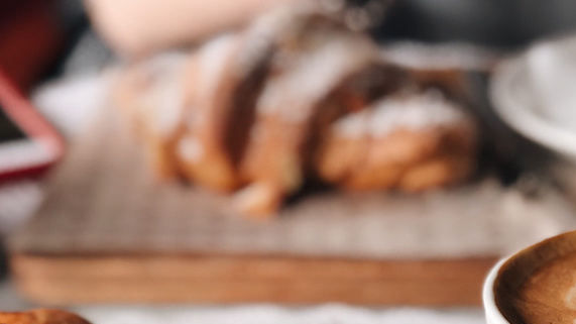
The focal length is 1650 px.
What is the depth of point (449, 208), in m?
0.678
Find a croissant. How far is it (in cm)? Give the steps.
Position in the image: (296, 115)
Edge pixels: (120, 98), (476, 132)
Size in pixels = √((476 - 120)² + (132 - 98)²) = 358 px
True size ≈ 15.2 cm
Distance from the camera = focal length × true size / size in pixels = 1650 × 15.2 / 358 = 70.1 cm
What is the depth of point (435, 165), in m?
0.685
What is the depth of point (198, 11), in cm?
90.7
